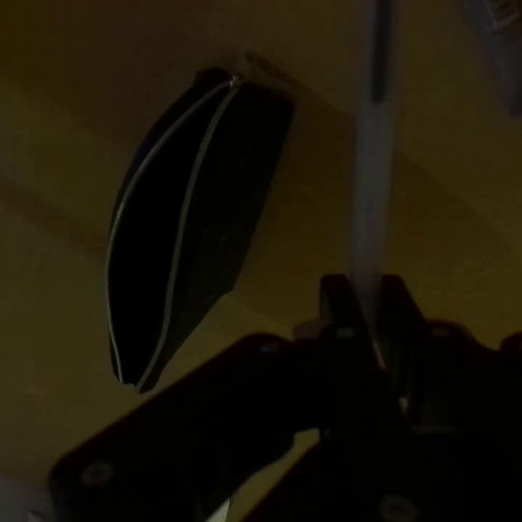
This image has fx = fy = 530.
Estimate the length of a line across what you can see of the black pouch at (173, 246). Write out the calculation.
Actual span: about 16.2 cm
Edge pixels: (125, 383), (234, 76)
Span in the image = sqrt((234 - 125)^2 + (383 - 76)^2) = 326 px
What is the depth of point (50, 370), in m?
0.58
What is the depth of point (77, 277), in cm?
46.8
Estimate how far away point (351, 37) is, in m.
0.28
